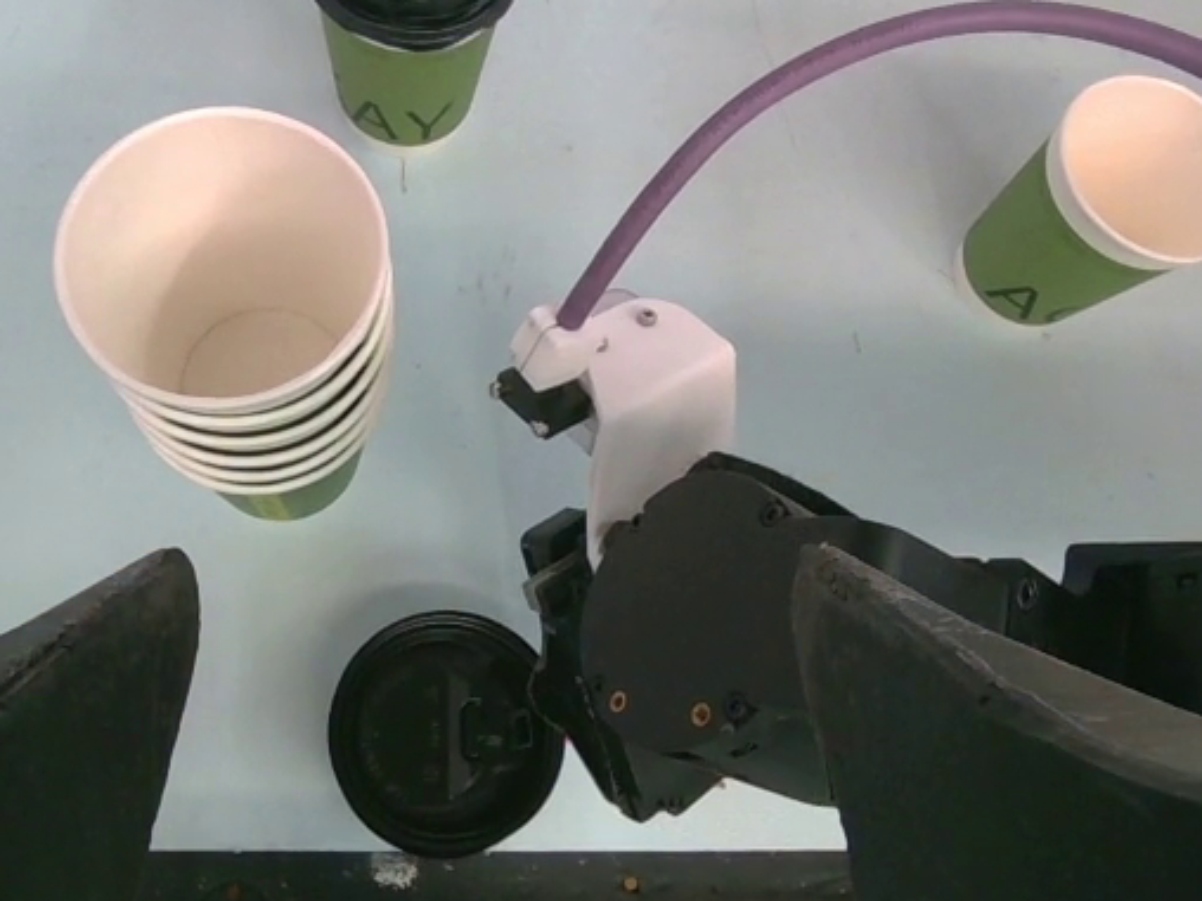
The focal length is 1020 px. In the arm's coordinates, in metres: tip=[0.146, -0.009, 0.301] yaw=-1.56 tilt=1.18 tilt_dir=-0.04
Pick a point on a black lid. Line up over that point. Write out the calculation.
Black lid: at (446, 750)
Where the gripper would land: (421, 693)
Error right in the image ≈ 0.011 m
Error up in the image ≈ -0.022 m
Image right, in the arm's axes = (cos(yaw), sin(yaw)) = (cos(-1.56), sin(-1.56)) = (0.011, -1.000)
Image up, in the arm's axes = (-sin(yaw), cos(yaw)) = (1.000, 0.011)
Move = error right × image right + error up × image up = 0.011 × (0.011, -1.000) + (-0.022) × (1.000, 0.011) = (-0.022, -0.011) m
Target = tip + move = (0.146, -0.009) + (-0.022, -0.011) = (0.124, -0.020) m
Length of the move = √((-0.022)² + (-0.011)²) = 0.025 m
Lined up to begin with (within 0.02 m)? 0.025 ≥ 0.02, so no
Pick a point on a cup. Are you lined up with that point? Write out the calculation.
Cup: at (1054, 225)
Where the gripper would land: (421, 693)
Error right in the image ≈ 0.267 m
Error up in the image ≈ 0.194 m
Image right, in the arm's axes = (cos(yaw), sin(yaw)) = (cos(-1.56), sin(-1.56)) = (0.011, -1.000)
Image up, in the arm's axes = (-sin(yaw), cos(yaw)) = (1.000, 0.011)
Move = error right × image right + error up × image up = 0.267 × (0.011, -1.000) + 0.194 × (1.000, 0.011) = (0.197, -0.265) m
Target = tip + move = (0.146, -0.009) + (0.197, -0.265) = (0.343, -0.274) m
Length of the move = √(0.197² + (-0.265)²) = 0.330 m
Lined up (within 0.02 m)? 0.330 ≥ 0.02, so no
